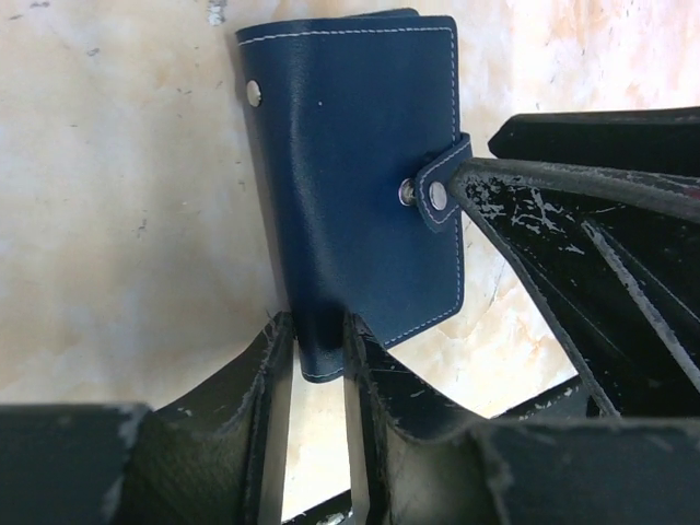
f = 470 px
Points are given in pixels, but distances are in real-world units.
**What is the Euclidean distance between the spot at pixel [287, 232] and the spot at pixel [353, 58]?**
53mm

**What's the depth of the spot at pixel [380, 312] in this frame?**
162mm

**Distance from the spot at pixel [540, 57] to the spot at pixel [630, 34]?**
101mm

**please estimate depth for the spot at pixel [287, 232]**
137mm

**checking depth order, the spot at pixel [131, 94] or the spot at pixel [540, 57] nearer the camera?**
the spot at pixel [131, 94]

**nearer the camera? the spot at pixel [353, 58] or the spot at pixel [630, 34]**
the spot at pixel [353, 58]

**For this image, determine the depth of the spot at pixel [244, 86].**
131mm

